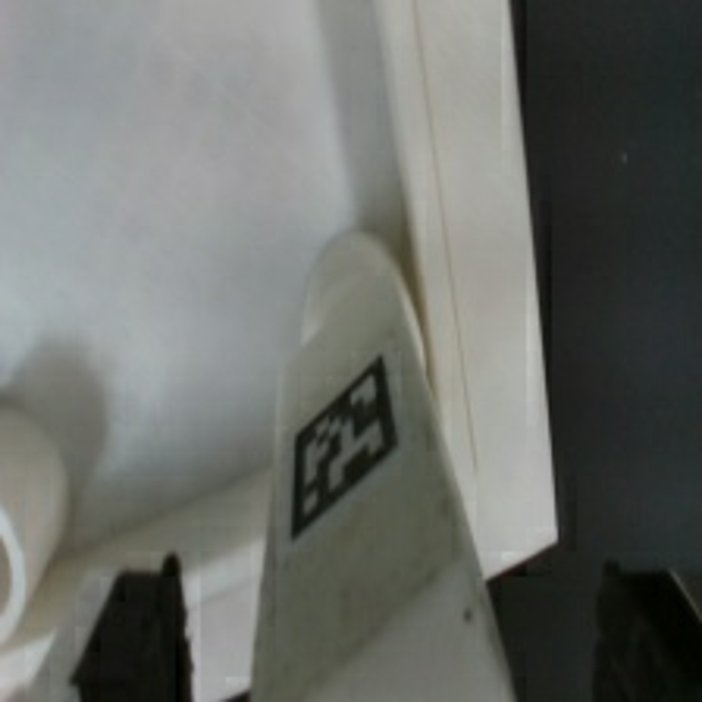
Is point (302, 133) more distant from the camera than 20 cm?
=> No
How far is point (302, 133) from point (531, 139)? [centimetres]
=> Around 6.9 cm
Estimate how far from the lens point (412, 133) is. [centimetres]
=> Around 12.0 cm
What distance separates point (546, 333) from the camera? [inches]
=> Around 6.4 in
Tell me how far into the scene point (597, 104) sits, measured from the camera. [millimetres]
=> Around 149 mm
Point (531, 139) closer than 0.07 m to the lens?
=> No
